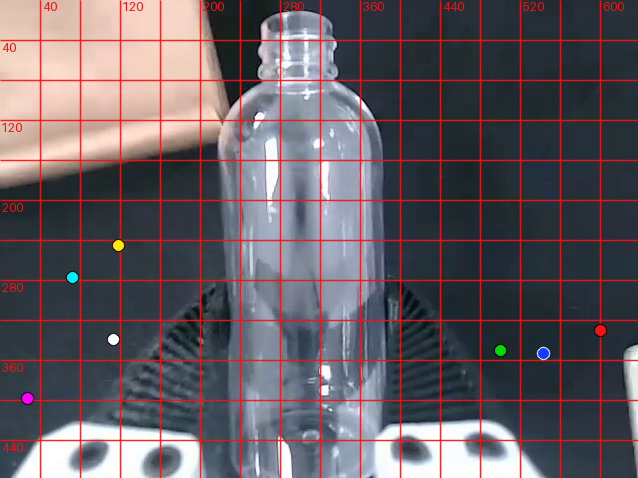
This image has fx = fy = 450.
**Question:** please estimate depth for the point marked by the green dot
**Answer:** 24.2 cm

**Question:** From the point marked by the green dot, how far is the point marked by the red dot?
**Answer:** 5.4 cm

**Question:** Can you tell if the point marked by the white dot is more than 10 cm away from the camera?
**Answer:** yes

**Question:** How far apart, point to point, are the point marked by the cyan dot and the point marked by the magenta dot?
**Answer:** 6.9 cm

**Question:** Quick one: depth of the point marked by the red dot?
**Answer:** 24.2 cm

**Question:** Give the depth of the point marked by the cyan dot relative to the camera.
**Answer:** 22.6 cm

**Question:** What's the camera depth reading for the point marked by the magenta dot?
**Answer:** 23.3 cm

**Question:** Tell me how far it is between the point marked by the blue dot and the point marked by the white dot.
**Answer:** 22.5 cm

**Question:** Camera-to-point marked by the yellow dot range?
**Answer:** 22.5 cm

